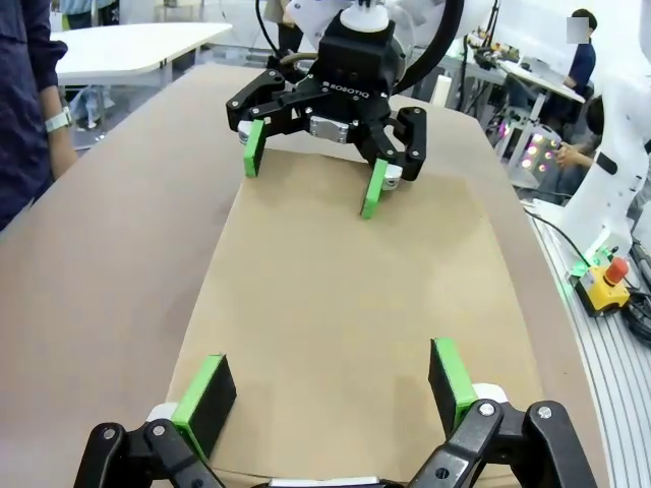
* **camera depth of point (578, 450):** 7.1 cm.
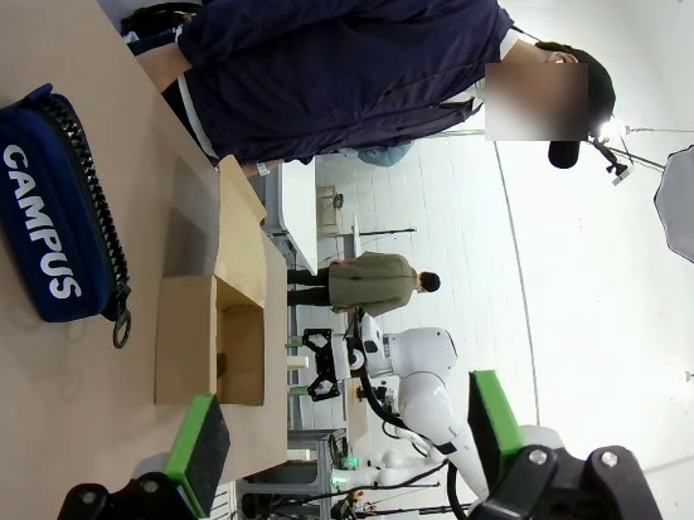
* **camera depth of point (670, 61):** 385.6 cm.
